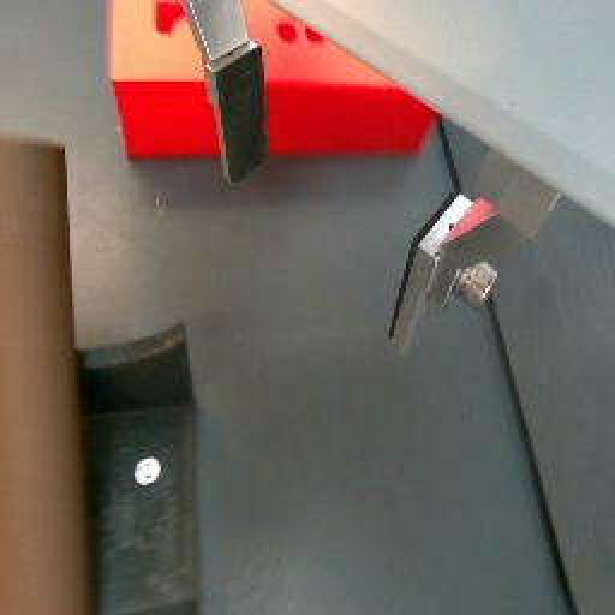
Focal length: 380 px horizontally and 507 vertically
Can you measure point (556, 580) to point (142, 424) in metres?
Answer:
0.246 m
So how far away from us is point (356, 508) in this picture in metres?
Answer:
0.210 m
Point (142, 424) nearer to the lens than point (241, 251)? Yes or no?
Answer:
Yes
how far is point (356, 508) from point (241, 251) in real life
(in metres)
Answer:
0.139 m
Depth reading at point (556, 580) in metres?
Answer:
0.219 m
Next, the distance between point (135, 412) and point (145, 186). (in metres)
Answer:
0.118 m
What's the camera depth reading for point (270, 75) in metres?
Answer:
0.239 m
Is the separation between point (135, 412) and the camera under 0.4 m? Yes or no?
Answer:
Yes
